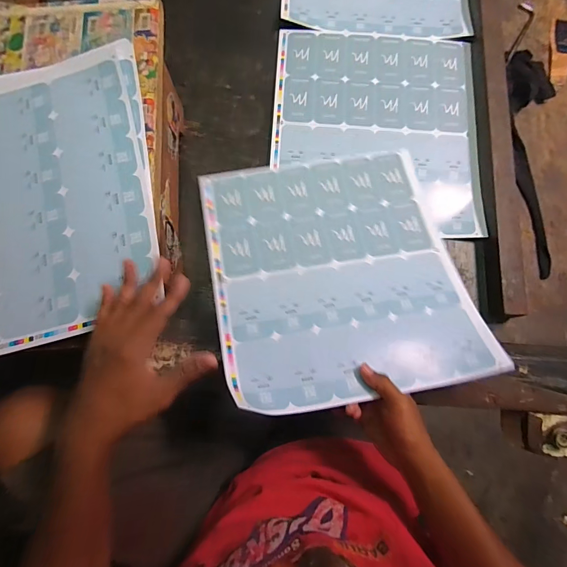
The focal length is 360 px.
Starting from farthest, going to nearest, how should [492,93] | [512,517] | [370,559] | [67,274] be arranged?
[512,517]
[492,93]
[67,274]
[370,559]

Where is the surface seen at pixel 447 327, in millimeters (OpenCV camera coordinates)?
(228, 61, 493)

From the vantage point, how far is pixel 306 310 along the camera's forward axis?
19.28 inches

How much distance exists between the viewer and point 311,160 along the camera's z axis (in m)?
0.609

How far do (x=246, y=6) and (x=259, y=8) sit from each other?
0.083ft

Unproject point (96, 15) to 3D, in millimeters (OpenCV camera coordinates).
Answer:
(-273, -392, 520)

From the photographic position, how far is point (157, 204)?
46.4 centimetres

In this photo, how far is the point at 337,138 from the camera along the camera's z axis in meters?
0.624

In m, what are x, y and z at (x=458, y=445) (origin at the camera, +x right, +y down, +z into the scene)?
(0.620, 0.574, 1.256)

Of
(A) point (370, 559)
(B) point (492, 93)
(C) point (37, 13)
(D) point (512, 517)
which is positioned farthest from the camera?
(D) point (512, 517)

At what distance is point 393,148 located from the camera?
0.620 meters

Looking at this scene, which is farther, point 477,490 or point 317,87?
point 477,490

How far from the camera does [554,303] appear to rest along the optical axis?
1.874 feet

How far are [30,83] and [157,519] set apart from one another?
24.24 inches

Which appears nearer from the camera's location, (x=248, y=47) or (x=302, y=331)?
(x=302, y=331)

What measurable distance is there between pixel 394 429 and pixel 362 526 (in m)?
0.107

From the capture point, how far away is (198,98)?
635 millimetres

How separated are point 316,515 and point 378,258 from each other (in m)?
0.350

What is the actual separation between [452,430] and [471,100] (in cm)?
108.7

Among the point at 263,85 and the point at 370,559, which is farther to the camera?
the point at 263,85

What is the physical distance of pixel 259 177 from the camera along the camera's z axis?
59.0 cm

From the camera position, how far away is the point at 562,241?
59.2 centimetres

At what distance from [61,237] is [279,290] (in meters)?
0.280
